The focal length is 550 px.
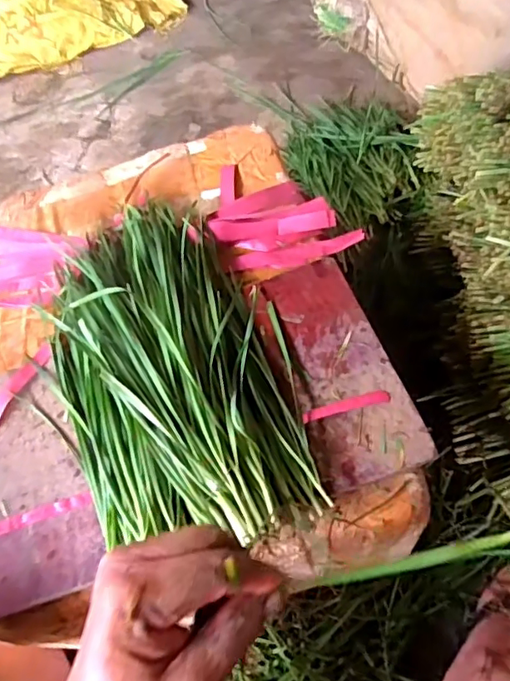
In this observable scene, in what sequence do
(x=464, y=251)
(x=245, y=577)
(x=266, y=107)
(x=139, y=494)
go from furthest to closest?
(x=266, y=107) → (x=464, y=251) → (x=139, y=494) → (x=245, y=577)

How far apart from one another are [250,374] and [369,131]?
0.738m

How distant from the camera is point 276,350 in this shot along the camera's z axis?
1.907 ft

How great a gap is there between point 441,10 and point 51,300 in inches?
29.43

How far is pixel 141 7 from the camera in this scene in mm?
1449

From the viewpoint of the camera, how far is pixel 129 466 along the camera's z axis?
513mm

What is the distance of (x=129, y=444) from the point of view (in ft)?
1.708

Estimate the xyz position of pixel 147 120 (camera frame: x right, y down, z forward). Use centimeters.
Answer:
(-25.6, -52.6, 127.6)

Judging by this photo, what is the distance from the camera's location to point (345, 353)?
0.569 meters

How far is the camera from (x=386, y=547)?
0.614 metres

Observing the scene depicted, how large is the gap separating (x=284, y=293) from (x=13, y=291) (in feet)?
1.163

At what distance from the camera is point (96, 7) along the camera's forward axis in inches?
57.04

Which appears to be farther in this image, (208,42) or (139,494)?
(208,42)

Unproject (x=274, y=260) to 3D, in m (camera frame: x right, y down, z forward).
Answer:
(0.022, -0.096, 0.648)

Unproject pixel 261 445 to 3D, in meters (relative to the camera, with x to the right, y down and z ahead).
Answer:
(0.006, 0.095, 0.501)

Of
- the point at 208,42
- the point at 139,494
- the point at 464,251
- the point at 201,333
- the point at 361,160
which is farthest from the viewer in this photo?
the point at 208,42

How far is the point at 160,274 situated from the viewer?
611mm

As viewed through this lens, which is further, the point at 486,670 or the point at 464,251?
the point at 464,251

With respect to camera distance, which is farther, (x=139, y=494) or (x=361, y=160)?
(x=361, y=160)

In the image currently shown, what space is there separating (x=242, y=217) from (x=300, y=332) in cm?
18.5

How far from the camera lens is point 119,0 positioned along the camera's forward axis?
1.459 m

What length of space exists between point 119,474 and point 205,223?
0.316 m

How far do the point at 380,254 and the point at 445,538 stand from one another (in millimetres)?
427
